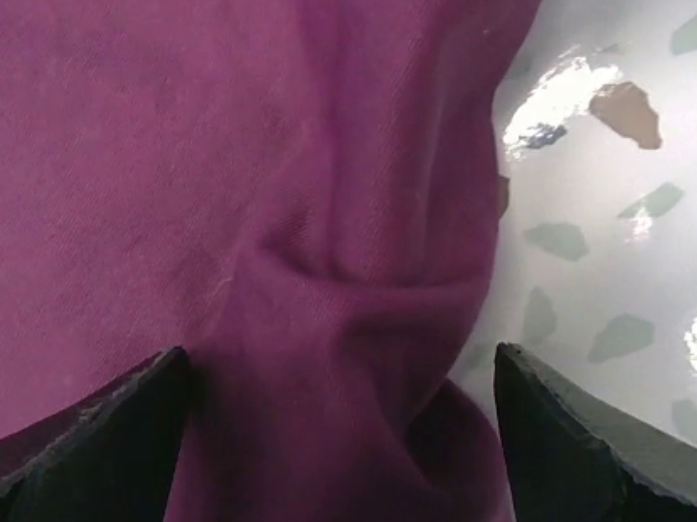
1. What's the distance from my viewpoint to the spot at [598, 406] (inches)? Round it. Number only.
4
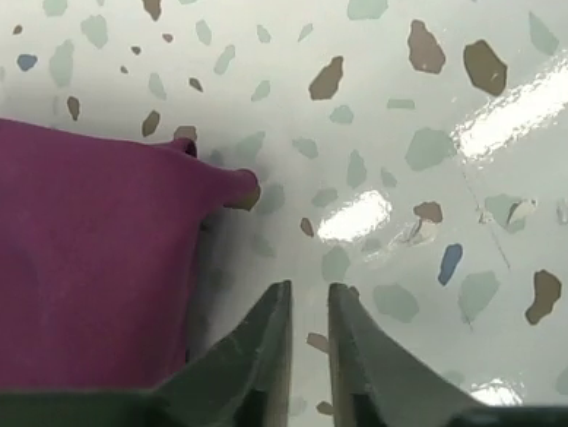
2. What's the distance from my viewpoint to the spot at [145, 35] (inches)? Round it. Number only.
11
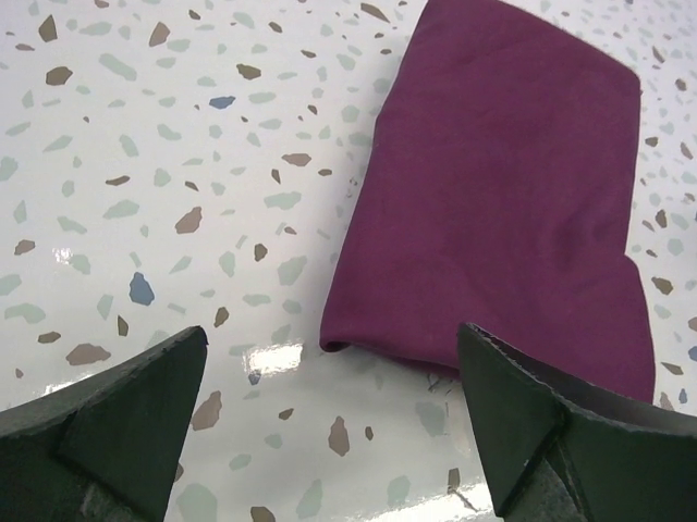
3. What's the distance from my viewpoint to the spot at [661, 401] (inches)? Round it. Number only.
12
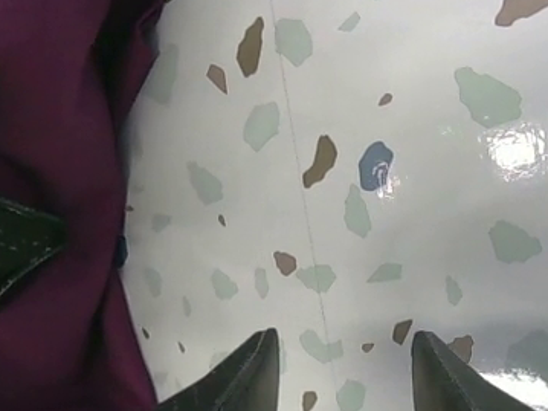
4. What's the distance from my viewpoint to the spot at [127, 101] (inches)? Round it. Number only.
11
